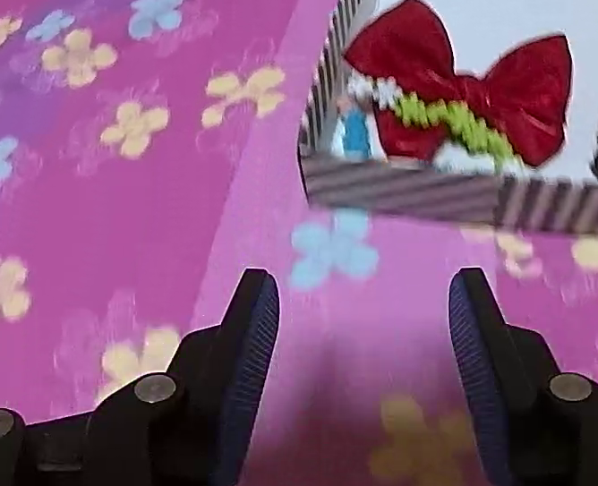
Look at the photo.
Query: How far from the camera would you say the red bow @ (459, 79) is in cm?
Result: 23.4
Query: what depth is the surface at (585, 388) at
(in cm)
Result: 7.6
Query: Estimate the extra distance from the camera to the surface at (33, 93) compared with the surface at (518, 430). (in cm)
Result: 22.7
Query: How much distance separates the camera from the surface at (172, 177) in cm?
Result: 25.5
